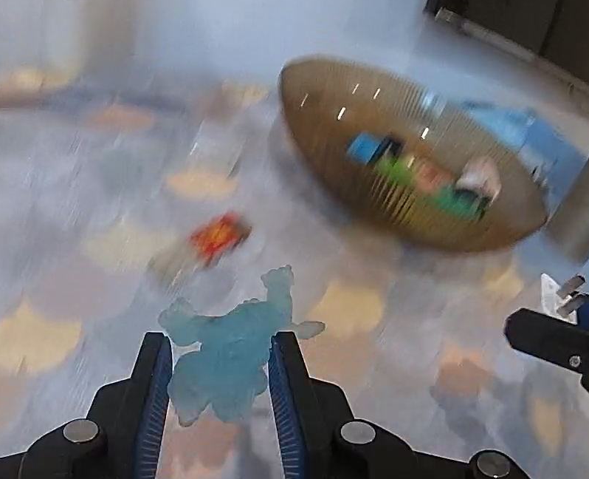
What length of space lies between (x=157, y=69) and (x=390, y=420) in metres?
0.398

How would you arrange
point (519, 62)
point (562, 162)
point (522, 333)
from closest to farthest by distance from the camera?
point (522, 333) < point (562, 162) < point (519, 62)

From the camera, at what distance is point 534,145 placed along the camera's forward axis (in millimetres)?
635

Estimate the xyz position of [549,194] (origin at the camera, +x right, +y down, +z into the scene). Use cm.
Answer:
(39.5, -6.5, 61.5)

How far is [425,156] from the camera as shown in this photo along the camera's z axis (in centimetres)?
48.9

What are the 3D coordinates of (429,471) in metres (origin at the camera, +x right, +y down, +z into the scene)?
(0.026, 0.042, 0.073)

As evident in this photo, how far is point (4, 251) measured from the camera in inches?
8.87

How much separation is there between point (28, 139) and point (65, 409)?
20.6 centimetres

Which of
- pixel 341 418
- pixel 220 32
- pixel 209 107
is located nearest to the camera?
pixel 341 418

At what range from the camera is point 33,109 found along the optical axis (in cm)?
30.8

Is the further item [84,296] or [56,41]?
[56,41]

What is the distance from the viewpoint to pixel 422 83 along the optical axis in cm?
60.9

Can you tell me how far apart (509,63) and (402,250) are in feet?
1.621

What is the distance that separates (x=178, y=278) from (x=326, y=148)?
128 mm

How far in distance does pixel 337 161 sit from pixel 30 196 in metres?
0.203

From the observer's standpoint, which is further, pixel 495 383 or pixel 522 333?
pixel 495 383

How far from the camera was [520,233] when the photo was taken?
0.310 meters

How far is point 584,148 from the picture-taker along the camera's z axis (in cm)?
96.4

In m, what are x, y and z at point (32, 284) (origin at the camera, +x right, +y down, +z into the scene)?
(-0.144, 0.026, 0.220)

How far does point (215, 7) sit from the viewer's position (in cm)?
42.0

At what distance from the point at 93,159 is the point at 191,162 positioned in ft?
0.278

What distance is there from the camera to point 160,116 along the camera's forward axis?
364 mm
